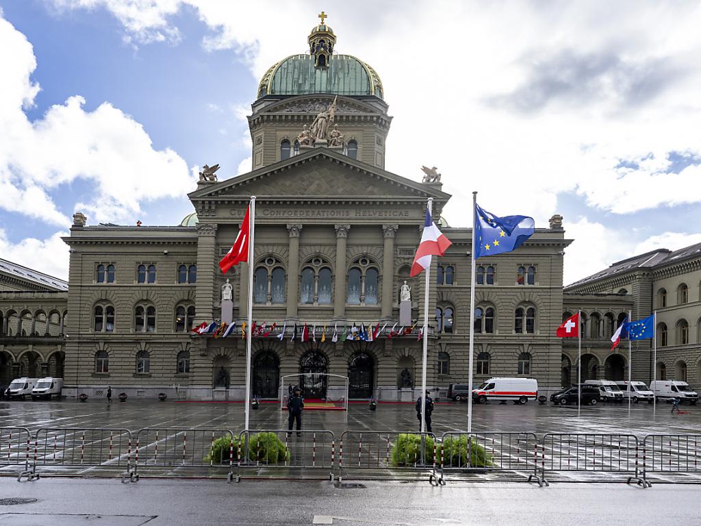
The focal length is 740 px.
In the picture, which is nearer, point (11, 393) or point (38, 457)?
point (38, 457)

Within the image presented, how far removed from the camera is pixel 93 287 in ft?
237

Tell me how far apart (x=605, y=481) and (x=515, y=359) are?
175ft

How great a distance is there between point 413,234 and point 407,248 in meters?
1.33

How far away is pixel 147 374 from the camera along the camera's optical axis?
71.0 metres

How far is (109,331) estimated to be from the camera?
72.1 metres

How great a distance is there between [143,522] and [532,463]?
13.3 m

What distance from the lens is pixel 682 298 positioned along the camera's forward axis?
78.6 meters

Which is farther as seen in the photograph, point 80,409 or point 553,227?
point 553,227

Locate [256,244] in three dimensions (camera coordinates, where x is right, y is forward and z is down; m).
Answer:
(-8.16, 64.38, -1.63)

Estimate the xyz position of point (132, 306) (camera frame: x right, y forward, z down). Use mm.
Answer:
(-21136, 72000, 4214)

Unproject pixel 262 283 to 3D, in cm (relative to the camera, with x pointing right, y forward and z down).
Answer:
(-766, 6469, 182)

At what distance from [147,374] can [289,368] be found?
54.7 ft

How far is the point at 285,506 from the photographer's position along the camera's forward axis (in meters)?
16.0

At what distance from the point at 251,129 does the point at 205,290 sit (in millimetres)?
21387

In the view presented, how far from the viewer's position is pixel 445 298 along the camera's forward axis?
7331 cm

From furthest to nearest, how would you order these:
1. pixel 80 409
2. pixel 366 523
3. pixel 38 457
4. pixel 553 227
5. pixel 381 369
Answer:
pixel 553 227 > pixel 381 369 > pixel 80 409 > pixel 38 457 > pixel 366 523

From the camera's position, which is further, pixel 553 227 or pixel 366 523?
pixel 553 227

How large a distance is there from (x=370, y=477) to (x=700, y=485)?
8872mm

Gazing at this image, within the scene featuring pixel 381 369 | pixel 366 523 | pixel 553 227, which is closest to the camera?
pixel 366 523

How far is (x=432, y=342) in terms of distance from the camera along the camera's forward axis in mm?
62750

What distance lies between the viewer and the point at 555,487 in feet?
63.3

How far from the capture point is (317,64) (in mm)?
78250
